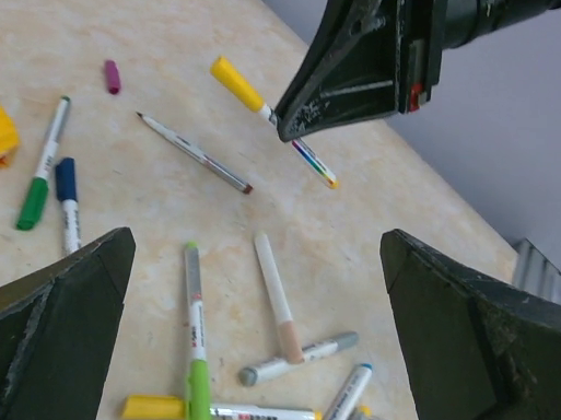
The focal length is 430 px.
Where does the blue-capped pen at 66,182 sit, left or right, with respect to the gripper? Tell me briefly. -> Left, that's it.
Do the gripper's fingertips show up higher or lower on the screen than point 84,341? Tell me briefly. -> The gripper's fingertips are higher in the photo.
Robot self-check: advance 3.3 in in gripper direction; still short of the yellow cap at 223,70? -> Yes.
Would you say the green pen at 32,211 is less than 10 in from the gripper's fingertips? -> Yes.
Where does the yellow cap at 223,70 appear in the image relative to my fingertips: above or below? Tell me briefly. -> In the image, the yellow cap at 223,70 is above the fingertips.
